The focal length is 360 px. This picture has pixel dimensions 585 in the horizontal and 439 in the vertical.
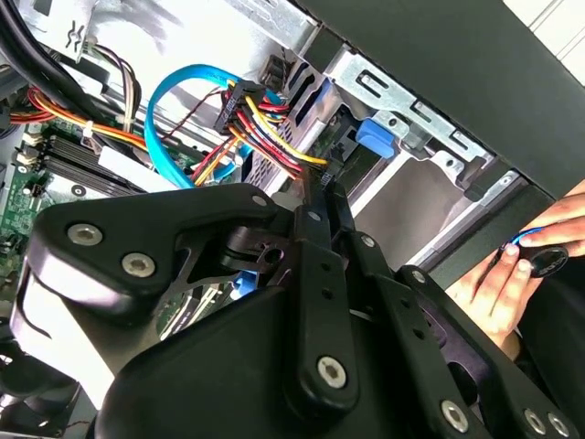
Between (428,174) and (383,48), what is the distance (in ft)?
0.422

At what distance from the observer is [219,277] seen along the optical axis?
11.4cm

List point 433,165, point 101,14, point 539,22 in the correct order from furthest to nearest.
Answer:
point 539,22, point 101,14, point 433,165

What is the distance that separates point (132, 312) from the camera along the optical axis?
0.068 metres

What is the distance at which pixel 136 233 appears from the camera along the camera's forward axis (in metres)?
0.077

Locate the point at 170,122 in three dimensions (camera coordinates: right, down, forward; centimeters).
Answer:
(-10.2, -8.0, 30.3)

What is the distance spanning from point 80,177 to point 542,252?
0.447 m

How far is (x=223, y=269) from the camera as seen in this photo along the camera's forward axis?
0.375 feet

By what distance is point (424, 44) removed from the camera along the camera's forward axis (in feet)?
0.386

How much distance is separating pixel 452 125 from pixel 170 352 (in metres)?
0.128

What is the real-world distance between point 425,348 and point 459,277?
11.8 centimetres

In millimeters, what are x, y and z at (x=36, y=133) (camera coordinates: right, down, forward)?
(-192, -63, 269)

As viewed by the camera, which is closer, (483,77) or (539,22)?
(483,77)

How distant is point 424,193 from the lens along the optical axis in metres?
0.227

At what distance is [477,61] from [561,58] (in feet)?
0.801

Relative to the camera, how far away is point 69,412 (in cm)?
32.1

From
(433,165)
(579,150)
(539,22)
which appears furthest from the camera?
(539,22)

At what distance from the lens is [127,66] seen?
0.231 meters

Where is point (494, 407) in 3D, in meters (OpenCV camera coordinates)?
(0.047, 0.044, 0.084)

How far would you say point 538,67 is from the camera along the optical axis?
12.4cm

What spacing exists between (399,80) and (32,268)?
0.119 metres

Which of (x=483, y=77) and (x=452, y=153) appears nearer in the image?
(x=483, y=77)

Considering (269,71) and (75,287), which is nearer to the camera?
(75,287)
